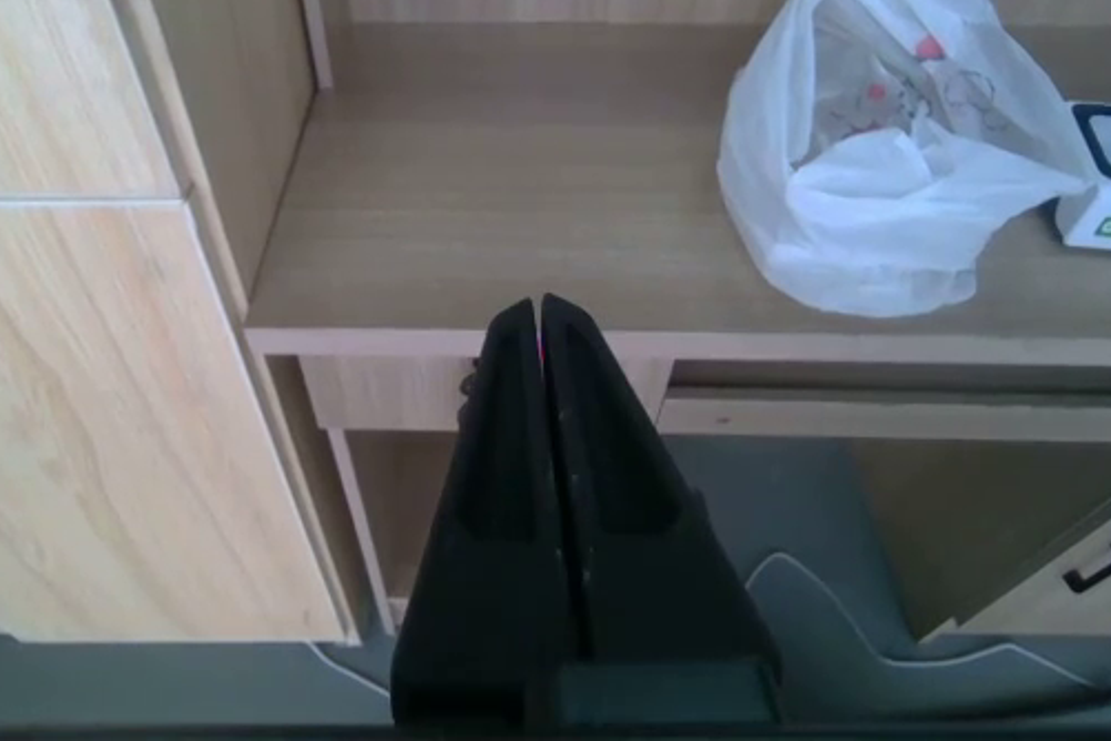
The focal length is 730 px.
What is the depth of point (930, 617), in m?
0.972
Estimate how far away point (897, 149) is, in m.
0.460
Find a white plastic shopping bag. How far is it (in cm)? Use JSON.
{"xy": [899, 132], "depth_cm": 46.2}
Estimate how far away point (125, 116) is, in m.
0.367
